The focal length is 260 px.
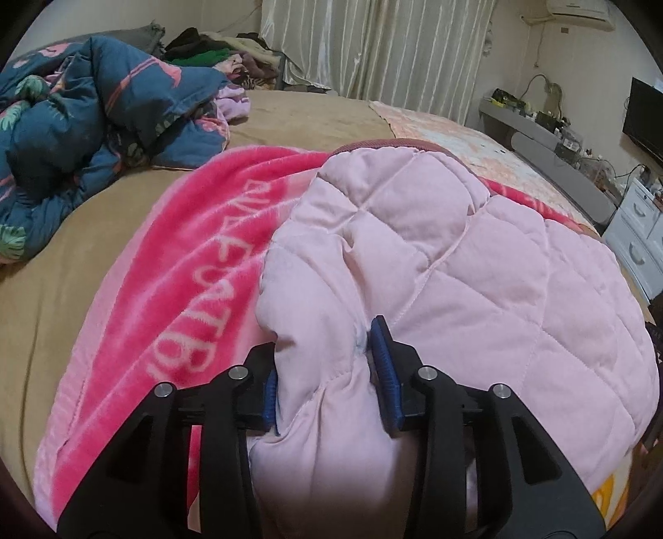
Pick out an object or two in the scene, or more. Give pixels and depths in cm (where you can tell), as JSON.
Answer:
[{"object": "bed", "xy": [62, 290]}, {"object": "pink quilted jacket", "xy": [477, 265], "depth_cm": 13.1}]

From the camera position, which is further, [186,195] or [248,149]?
[248,149]

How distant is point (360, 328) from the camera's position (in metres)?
0.108

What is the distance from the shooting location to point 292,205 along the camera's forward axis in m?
0.290

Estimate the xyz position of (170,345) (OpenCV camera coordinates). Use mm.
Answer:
(-116, 58, 150)

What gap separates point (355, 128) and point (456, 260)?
2.193 ft

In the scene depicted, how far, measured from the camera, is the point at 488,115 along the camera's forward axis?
6.312 feet

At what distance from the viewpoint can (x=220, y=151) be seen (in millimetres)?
430

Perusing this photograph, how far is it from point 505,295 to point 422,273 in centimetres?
5.2

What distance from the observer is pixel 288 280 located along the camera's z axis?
10.3cm

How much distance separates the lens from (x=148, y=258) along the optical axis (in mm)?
216

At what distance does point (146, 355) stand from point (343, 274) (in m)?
0.152

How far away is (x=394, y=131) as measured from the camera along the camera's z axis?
2.299ft

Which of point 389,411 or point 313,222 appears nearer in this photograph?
point 389,411

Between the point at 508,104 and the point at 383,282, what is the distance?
2860 millimetres

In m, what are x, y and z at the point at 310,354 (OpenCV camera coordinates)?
(-0.007, 0.031, 0.084)

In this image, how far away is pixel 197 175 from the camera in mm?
293

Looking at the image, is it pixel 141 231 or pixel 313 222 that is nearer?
pixel 313 222
